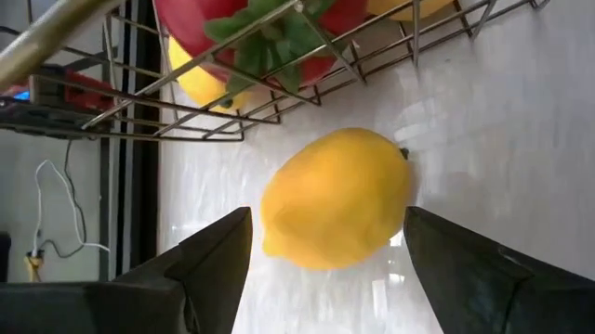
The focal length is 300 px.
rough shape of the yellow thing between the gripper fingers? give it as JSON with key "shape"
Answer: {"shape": "oval"}
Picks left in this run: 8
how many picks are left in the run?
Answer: 8 picks
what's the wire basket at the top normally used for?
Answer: Holding or storing items
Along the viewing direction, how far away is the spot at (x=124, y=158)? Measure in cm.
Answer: 19.6 cm
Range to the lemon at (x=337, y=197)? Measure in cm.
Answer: 10.7 cm
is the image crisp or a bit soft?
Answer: It's a bit soft, with little fine detail.
